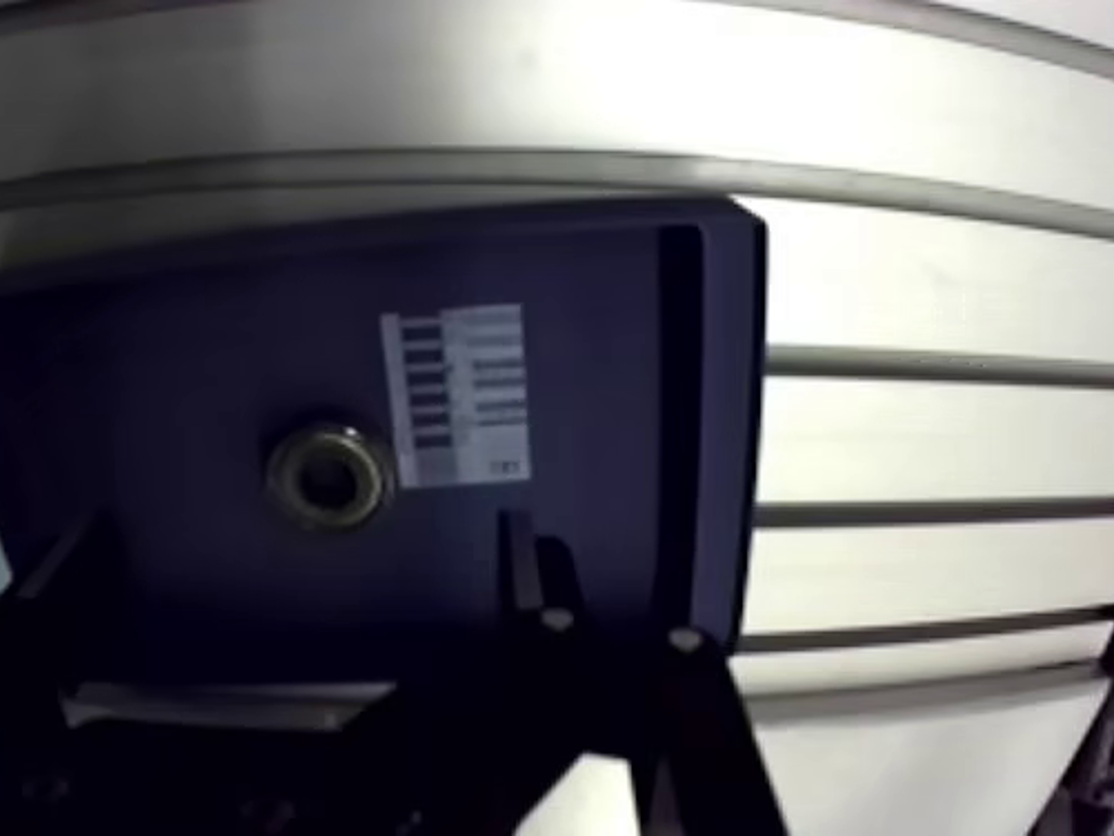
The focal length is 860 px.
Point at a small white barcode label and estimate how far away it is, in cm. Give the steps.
Position in the image: (454, 350)
Opposite edges: (390, 401), (526, 391)
Span in the image = sqrt((526 - 390)**2 + (401 - 391)**2) = 136 px
Physical span ~ 3.6 cm
Depth = focal length * physical span / span in the image = 860 * 3.6 / 136 = 22.8 cm
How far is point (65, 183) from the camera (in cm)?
21.0
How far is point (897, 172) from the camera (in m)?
0.199
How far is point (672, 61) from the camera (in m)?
0.191
